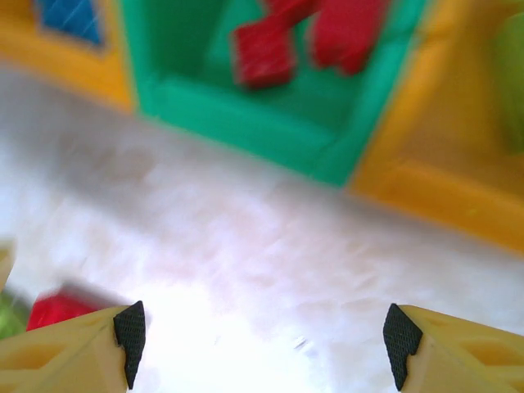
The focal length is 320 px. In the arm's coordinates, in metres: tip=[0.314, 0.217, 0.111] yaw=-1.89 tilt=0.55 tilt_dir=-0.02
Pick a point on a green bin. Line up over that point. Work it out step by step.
Green bin: at (245, 115)
Going straight down, the gripper lands at: (292, 271)
Gap right in the picture ≈ -0.018 m
Gap up in the picture ≈ 0.080 m
Picture right, in the arm's axes = (cos(yaw), sin(yaw)) = (cos(-1.89), sin(-1.89)) = (-0.314, -0.949)
Picture up, in the arm's axes = (-sin(yaw), cos(yaw)) = (0.949, -0.314)
Move = gap right × picture right + gap up × picture up = -0.018 × (-0.314, -0.949) + 0.080 × (0.949, -0.314) = (0.082, -0.008) m
Target = tip + move = (0.314, 0.217) + (0.082, -0.008) = (0.396, 0.209) m
Distance to move = √(0.082² + (-0.008)²) = 0.082 m
Lined up already (within 0.02 m)? 0.082 ≥ 0.02, so no
